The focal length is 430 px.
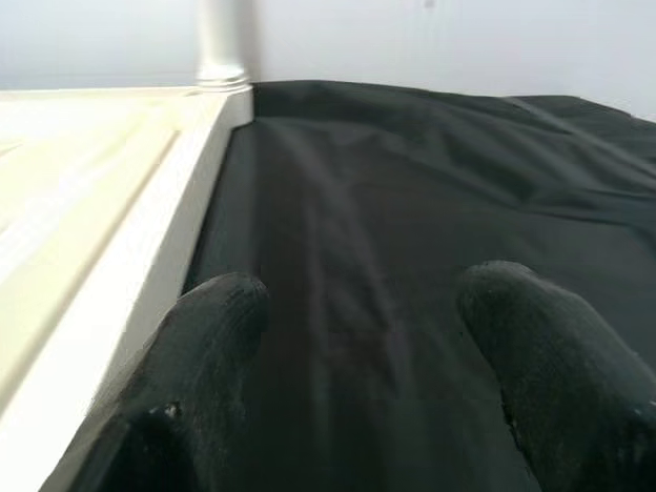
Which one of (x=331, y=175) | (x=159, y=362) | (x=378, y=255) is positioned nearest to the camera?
(x=159, y=362)

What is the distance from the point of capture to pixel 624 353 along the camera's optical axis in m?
0.065

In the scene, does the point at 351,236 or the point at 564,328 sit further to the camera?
the point at 351,236

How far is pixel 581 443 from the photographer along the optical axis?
2.44 inches

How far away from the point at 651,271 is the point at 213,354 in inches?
11.62

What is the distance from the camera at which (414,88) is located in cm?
51.4

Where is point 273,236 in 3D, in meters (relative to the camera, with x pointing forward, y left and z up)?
(0.296, 0.038, 0.007)

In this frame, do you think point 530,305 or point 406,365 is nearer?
point 530,305

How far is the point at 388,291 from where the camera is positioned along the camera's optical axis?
0.804 feet

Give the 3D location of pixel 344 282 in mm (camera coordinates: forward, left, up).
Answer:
(253, -10, -21)

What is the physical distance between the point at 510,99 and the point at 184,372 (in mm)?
564

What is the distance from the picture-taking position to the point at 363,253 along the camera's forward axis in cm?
27.9

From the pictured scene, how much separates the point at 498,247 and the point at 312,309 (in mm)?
146

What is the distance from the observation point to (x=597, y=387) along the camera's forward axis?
60 millimetres

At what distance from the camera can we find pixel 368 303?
0.236 metres

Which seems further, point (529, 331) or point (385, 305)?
point (385, 305)

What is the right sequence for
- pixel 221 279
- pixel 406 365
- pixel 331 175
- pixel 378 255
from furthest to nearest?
pixel 331 175 → pixel 378 255 → pixel 406 365 → pixel 221 279

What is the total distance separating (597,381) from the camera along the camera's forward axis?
0.061 metres

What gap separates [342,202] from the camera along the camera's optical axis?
34.8 cm

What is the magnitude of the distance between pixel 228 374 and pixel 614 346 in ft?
0.205

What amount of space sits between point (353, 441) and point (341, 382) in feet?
0.097

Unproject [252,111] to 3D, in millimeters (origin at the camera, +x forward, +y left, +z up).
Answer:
(514, 91, 163)

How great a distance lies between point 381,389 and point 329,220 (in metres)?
0.159
